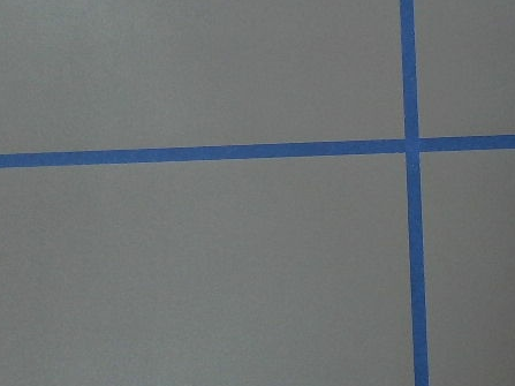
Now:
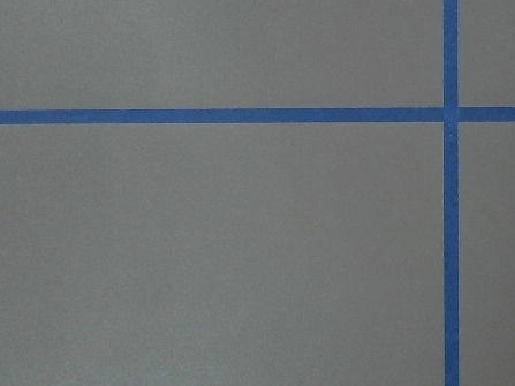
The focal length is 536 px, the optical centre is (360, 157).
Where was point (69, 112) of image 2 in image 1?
[51, 155]
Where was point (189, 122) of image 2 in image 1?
[164, 161]
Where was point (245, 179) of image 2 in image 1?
[219, 213]
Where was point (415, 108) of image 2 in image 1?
[378, 141]
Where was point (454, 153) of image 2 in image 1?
[417, 182]
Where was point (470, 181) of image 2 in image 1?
[433, 208]
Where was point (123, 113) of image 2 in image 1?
[102, 154]
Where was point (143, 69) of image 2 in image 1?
[120, 112]
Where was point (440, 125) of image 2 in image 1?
[402, 155]
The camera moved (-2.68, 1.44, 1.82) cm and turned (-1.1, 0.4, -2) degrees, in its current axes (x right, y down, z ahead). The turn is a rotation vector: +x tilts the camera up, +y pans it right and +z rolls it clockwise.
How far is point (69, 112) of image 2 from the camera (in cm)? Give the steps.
In image 1: (51, 155)
Lens distortion: small
Without the rotation = (51, 155) rotated by (1.1, -0.4, 2) degrees = (46, 134)
Disparity in x = 46 - 69 = -23 px
Pixels from centre = 46 - 360 = -314 px
Depth = (focal length * move right - pixels from centre * move ahead) / disparity = (536 * (-2.68) - (-314) * 1.82) / (-23) = (-1436.48 - (-571.48)) / (-23) = -865 / (-23) = 37.6 cm
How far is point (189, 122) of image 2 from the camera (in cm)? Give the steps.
In image 1: (164, 161)
Lens distortion: small
Without the rotation = (164, 161) rotated by (1.1, -0.4, 2) degrees = (160, 144)
Disparity in x = 160 - 189 = -29 px
Pixels from centre = 160 - 360 = -200 px
Depth = (focal length * move right - pixels from centre * move ahead) / disparity = (536 * (-2.68) - (-200) * 1.82) / (-29) = (-1436.48 - (-364)) / (-29) = -1072.48 / (-29) = 37.0 cm
